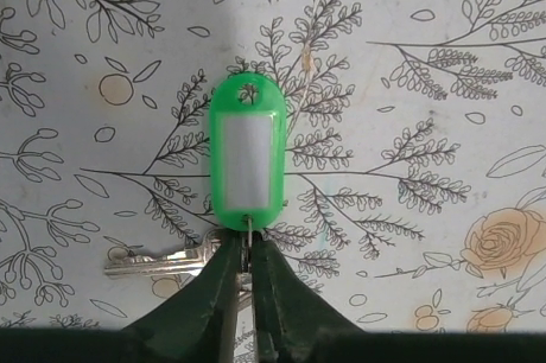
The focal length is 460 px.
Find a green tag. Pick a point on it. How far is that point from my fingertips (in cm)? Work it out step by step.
Where the fingertips would meet: at (242, 248), depth ≈ 14.9 cm
Green tag: at (247, 108), depth ≈ 12.8 cm
Ahead = object depth - fingertip depth = 12.8 - 14.9 = -2.1 cm
Right of the fingertips ≈ 0.2 cm
Down from the fingertips ≈ -4.1 cm
Distance = √(ahead² + right² + down²) = √((-2.1)² + 0.2² + (-4.1)²) = 4.6 cm
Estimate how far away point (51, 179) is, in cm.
13.6
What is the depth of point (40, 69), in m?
0.122
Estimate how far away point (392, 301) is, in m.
0.171
